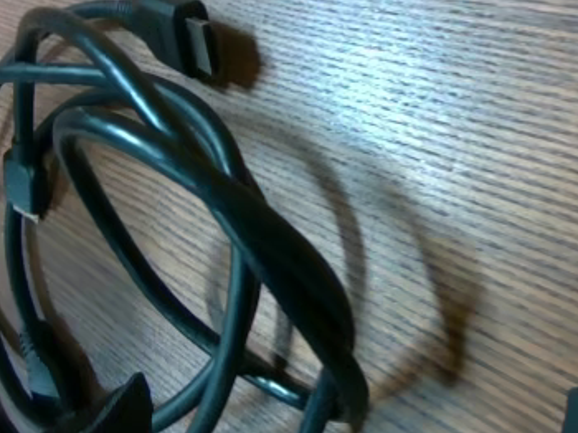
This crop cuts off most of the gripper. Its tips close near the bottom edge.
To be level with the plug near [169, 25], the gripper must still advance 8.1 cm.
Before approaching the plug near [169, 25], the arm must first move 5.3 cm left and 5.8 cm up.
